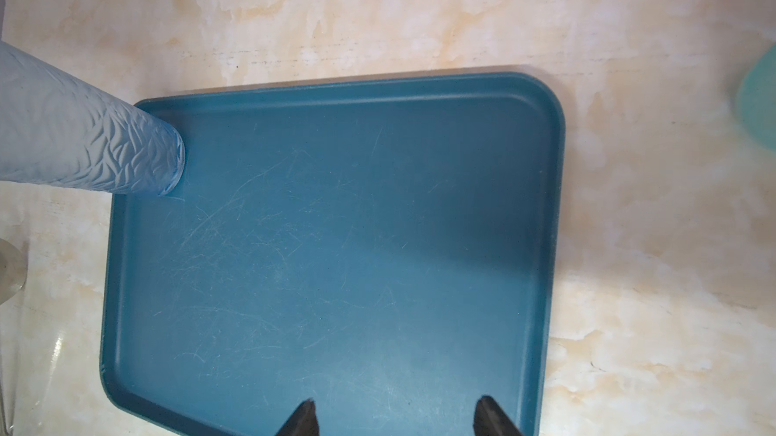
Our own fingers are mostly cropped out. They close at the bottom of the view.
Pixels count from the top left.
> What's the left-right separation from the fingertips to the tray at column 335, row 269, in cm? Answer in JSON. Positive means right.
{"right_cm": -4.2}
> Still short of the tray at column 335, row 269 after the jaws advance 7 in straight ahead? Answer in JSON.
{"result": false}
